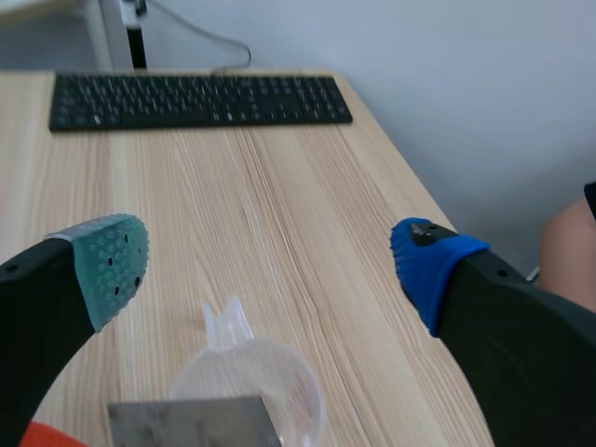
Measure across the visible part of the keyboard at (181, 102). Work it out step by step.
Physical size ~ 40.9 cm
Edges: (51, 102), (345, 102)
Size in the image = 345 - 51 = 294 px
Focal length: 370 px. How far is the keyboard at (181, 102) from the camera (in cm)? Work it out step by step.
Distance from the camera = focal length * physical size / size in the image = 370 * 40.9 / 294 = 51.5 cm
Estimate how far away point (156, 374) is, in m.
0.29
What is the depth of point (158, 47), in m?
0.78
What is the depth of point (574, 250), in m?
0.49
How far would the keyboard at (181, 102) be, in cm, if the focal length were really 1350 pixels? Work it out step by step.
Distance from the camera = focal length * physical size / size in the image = 1350 * 40.9 / 294 = 187.8 cm
